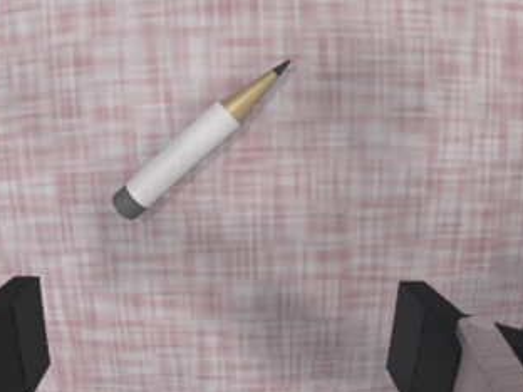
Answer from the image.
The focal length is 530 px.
depth from camera for the point at (448,383)
Use millimeters. Number only. 82
Give me the depth of the marker located at (191,146). Use millimeters. Number only. 212
What is the depth value of the point at (59,230), in millimeters? Number only. 233
Estimate the camera's range to the point at (485,83). Use millimeters. Number only. 223
Looking at this photo, what's the depth of the point at (101,355), in millimeters? Number only. 249
